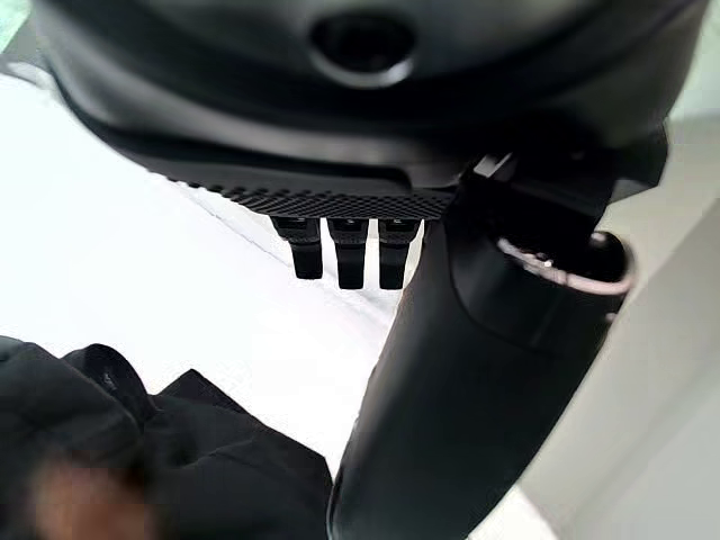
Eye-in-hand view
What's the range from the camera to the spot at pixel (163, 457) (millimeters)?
approximately 196 mm
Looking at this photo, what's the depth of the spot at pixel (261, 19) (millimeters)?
approximately 41 mm
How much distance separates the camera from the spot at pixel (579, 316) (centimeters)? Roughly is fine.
approximately 5 cm
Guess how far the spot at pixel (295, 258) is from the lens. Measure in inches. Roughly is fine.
approximately 6 in
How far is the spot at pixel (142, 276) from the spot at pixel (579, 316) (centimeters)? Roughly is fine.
approximately 60 cm
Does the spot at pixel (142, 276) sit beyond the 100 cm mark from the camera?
no
